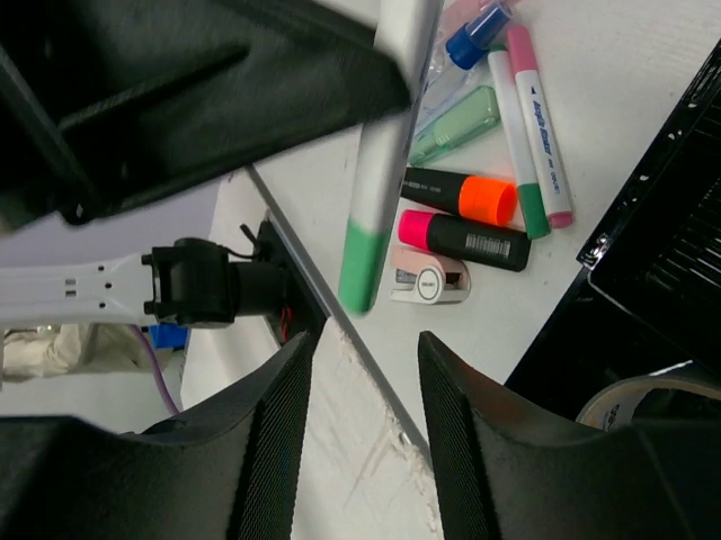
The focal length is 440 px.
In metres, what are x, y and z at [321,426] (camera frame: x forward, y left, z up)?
(0.457, 0.049, -0.155)

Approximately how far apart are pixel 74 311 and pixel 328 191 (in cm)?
25.9

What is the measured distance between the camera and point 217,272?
1.470 ft

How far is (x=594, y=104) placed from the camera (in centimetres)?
22.5

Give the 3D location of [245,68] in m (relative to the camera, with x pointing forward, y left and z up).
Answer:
(0.094, 0.027, 0.045)

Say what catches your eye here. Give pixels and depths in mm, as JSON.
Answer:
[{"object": "orange highlighter", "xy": [462, 198], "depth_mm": 280}, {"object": "pink highlighter", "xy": [462, 240], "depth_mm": 283}, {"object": "blue-capped bottle", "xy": [479, 28], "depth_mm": 260}, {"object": "pink pen", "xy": [535, 124], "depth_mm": 245}]

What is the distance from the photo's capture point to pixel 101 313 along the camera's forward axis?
402mm

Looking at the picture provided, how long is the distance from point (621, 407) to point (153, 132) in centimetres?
20.7

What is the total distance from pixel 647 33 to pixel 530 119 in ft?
0.211

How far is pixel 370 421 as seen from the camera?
38.6cm

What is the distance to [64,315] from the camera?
1.288 ft

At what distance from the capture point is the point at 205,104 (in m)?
0.100

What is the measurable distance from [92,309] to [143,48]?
0.372 metres

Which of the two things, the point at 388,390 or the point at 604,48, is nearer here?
the point at 604,48

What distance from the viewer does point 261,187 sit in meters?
0.594

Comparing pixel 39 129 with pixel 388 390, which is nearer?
pixel 39 129

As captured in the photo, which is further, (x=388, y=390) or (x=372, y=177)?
(x=388, y=390)

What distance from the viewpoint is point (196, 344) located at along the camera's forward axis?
868mm
